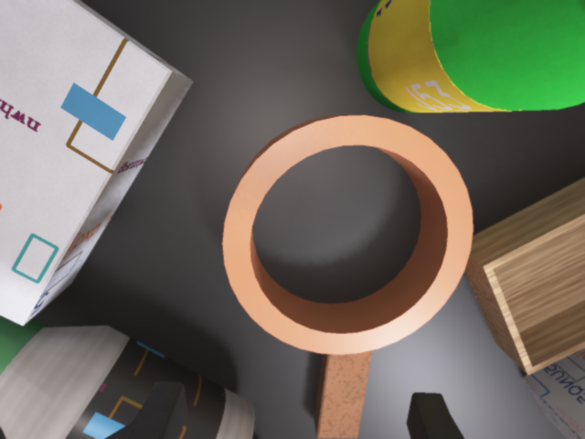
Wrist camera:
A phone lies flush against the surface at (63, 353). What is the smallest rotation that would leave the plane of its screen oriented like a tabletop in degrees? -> 71 deg
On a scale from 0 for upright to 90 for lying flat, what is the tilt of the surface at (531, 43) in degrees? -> 25 deg
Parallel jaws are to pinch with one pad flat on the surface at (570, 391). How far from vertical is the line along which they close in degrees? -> 90 deg
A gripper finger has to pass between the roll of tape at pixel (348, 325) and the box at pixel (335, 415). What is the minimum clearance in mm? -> 5 millimetres
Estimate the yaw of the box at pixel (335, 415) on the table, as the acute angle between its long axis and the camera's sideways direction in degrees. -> 85 deg
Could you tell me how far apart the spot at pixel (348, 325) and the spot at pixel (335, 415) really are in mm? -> 55 millimetres
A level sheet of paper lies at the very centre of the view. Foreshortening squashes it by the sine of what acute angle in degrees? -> 73 deg
